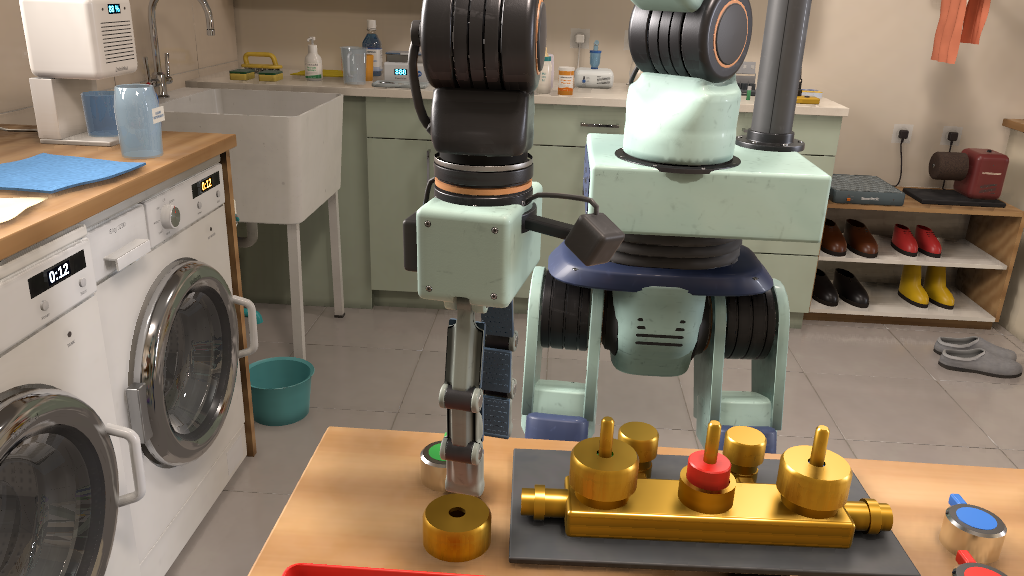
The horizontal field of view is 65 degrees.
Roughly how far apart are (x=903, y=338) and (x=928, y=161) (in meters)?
0.794

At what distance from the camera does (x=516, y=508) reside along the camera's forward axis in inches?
25.39

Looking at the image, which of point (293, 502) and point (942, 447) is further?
point (942, 447)

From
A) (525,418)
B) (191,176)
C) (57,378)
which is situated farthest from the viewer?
(191,176)

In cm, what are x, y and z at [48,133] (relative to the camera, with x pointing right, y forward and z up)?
(-100.3, 175.0, 33.4)

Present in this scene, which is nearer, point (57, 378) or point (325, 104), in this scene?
point (57, 378)

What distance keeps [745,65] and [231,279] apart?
2.099 meters

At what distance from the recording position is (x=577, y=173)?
118.35 inches

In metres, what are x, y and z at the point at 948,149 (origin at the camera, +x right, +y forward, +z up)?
(1.822, 3.377, 0.578)

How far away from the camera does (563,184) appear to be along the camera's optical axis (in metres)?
3.024

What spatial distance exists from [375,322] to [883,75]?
2278 millimetres

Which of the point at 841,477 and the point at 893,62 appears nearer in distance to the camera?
the point at 841,477

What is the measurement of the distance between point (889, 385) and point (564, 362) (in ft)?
3.667

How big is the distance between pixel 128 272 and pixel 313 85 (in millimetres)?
1575

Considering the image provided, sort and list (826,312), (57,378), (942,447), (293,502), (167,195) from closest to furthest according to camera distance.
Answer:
(293,502)
(57,378)
(167,195)
(942,447)
(826,312)

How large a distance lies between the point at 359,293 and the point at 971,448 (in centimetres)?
220.1

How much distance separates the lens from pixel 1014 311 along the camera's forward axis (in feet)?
10.618

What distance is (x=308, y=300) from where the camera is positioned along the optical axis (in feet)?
10.752

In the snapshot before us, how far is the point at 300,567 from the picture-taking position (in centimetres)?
54.3

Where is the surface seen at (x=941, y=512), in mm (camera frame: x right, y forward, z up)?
(357, 672, -186)

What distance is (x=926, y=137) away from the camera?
3366 millimetres

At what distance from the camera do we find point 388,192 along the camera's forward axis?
307.8 cm

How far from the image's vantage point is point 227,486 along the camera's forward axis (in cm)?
211.0
